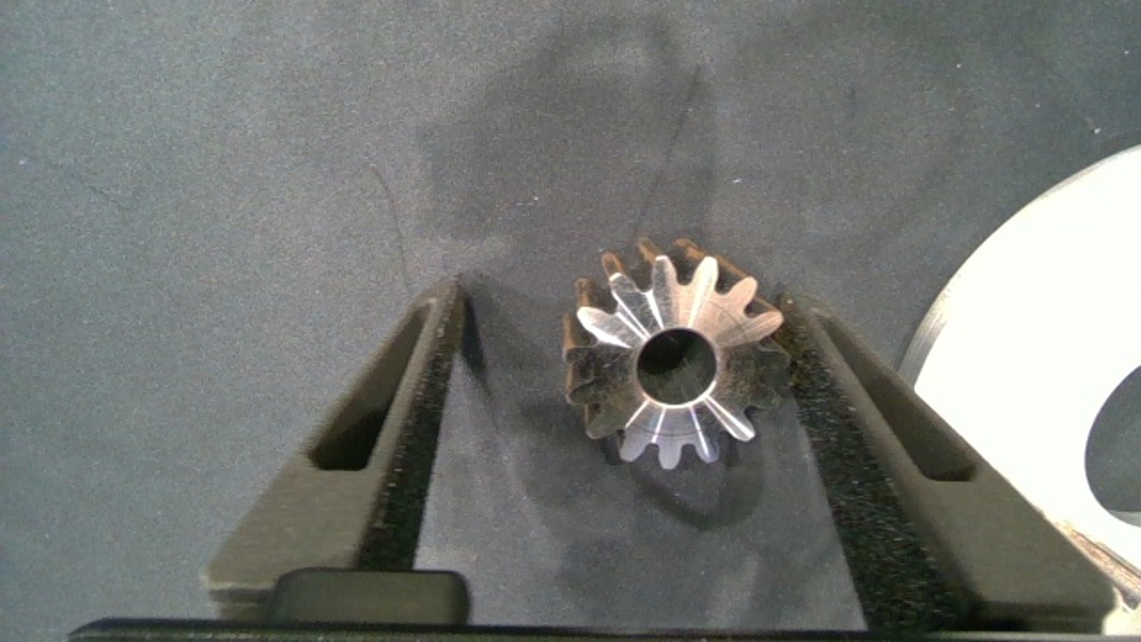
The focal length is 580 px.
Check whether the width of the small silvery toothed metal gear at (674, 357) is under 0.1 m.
yes
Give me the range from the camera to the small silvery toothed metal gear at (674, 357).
Somewhere near 12.0 cm.
